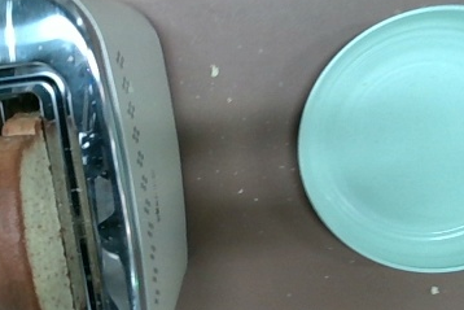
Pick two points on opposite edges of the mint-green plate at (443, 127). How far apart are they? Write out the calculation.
Actual span: about 19.9 cm
Edges: (442, 7), (442, 270)
Span in pixels = 270 - 7 = 263 px
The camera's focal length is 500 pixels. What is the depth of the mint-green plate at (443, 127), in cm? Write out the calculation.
Depth = focal length * actual span / span in pixels = 500 * 19.9 / 263 = 37.8 cm
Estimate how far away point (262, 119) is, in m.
0.403
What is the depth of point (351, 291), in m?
0.420
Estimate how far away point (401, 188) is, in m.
0.392
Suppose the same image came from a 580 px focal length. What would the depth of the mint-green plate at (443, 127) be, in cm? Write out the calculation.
Depth = focal length * actual span / span in pixels = 580 * 19.9 / 263 = 43.9 cm
